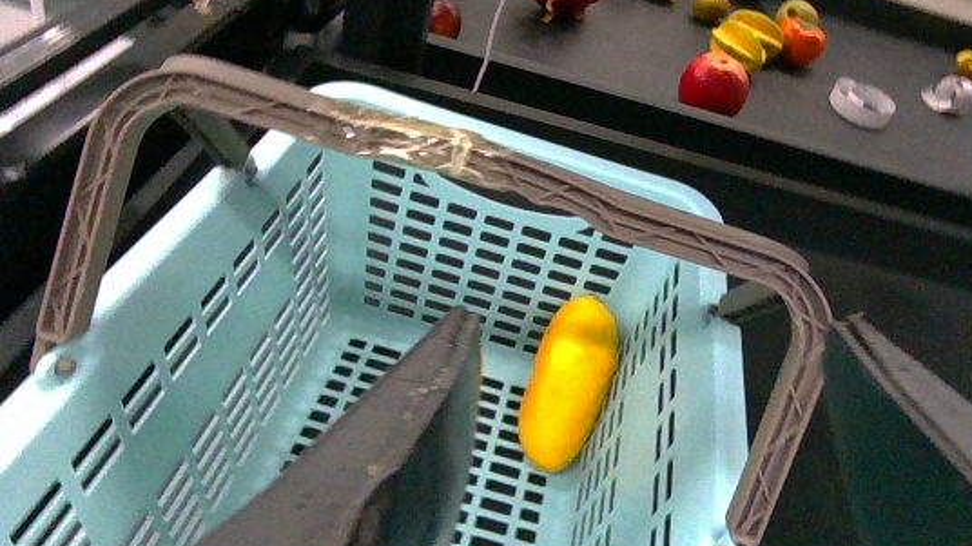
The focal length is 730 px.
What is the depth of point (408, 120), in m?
0.25
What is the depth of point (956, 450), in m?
0.07
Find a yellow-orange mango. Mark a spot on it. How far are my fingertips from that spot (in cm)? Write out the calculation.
Where the fingertips would meet: at (643, 351), depth ≈ 10.2 cm
Yellow-orange mango: at (568, 381), depth ≈ 49.0 cm
Ahead = object depth - fingertip depth = 49.0 - 10.2 = 38.8 cm
Right of the fingertips ≈ -1.6 cm
Down from the fingertips ≈ 10.3 cm
Distance = sqrt(ahead^2 + right^2 + down^2) = sqrt(38.8^2 + (-1.6)^2 + 10.3^2) = 40.2 cm
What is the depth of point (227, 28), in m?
0.60
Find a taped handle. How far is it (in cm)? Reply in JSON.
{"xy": [436, 144], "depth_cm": 24.6}
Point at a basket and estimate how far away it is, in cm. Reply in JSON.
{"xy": [709, 296], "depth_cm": 42.3}
